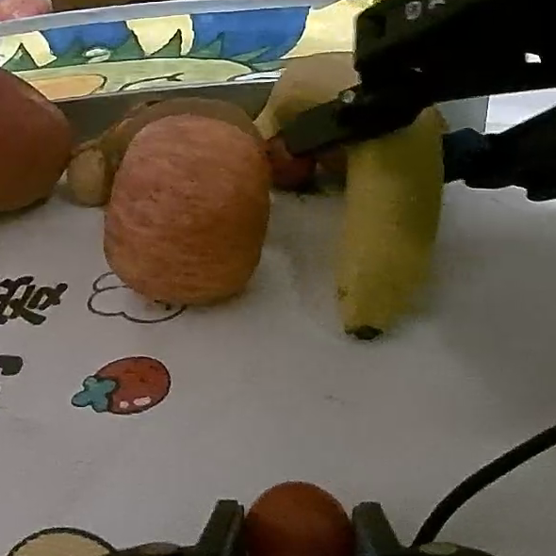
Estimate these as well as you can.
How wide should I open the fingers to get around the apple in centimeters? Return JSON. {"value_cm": 5.4}
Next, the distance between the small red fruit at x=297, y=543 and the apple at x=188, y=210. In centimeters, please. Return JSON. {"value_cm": 12.2}
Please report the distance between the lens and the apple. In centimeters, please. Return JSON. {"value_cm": 22.0}
